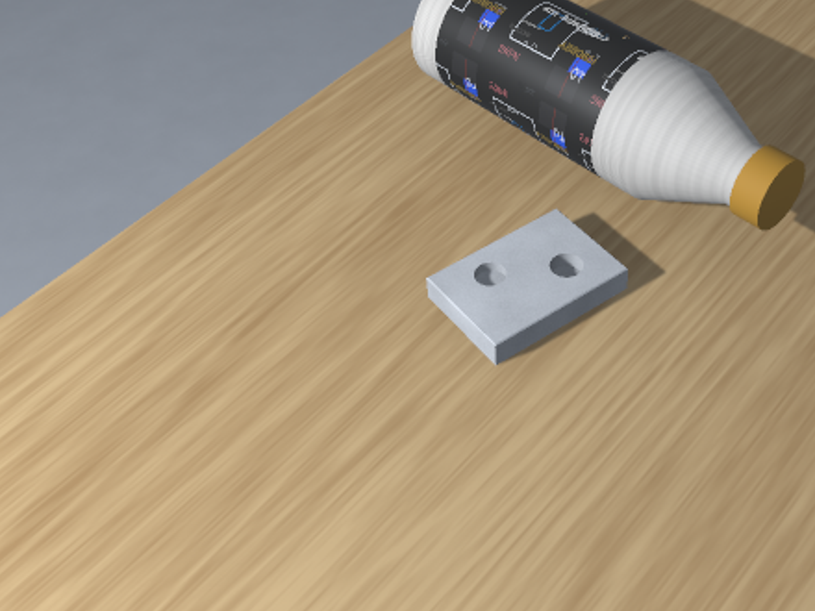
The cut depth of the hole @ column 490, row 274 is 4 mm.
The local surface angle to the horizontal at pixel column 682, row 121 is 37°.
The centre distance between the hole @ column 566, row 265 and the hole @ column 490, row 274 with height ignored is 29 mm.
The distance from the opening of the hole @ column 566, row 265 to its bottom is 7 mm.
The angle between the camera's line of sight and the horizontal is 46°.
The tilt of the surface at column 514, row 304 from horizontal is 0°.
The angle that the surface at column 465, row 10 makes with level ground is 36°.
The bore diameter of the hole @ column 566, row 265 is 13 mm.
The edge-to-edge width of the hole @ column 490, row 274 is 12 mm.
